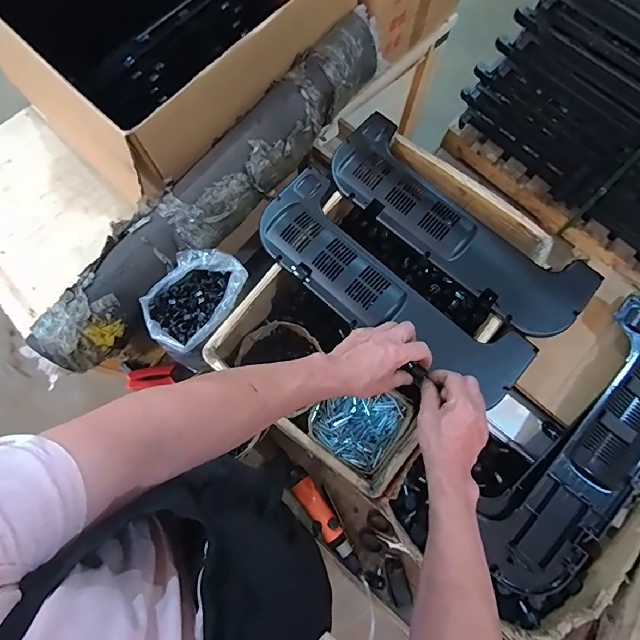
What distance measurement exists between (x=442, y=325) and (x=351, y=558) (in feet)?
1.456

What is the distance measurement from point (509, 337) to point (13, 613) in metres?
0.647

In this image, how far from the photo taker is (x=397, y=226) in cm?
69.4

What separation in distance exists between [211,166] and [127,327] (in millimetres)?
316

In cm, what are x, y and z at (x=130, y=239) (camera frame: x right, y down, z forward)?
(-31.7, -13.5, 69.2)

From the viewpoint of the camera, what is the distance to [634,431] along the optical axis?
667mm

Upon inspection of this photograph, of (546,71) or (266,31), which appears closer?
(266,31)

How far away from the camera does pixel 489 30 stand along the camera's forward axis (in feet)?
5.913

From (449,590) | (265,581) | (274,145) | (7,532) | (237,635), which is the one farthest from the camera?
(274,145)

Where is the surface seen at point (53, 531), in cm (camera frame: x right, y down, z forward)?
(-18.0, 14.3, 28.1)

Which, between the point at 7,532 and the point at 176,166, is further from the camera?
the point at 176,166

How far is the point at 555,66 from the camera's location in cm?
122.0

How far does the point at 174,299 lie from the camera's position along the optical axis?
71.4 cm

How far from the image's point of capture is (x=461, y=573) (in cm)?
43.8

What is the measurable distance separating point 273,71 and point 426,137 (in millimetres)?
1326

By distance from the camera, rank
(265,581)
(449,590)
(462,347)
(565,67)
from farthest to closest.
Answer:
(565,67), (462,347), (449,590), (265,581)

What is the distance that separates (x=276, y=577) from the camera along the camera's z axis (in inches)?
15.97

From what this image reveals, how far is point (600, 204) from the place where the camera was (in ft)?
5.642

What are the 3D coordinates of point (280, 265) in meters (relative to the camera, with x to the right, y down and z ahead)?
(-0.066, -0.090, 0.681)

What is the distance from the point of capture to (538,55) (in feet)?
4.050

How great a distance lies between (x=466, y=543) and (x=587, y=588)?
335 millimetres

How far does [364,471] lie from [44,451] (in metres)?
0.515

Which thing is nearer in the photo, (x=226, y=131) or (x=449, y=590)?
(x=449, y=590)
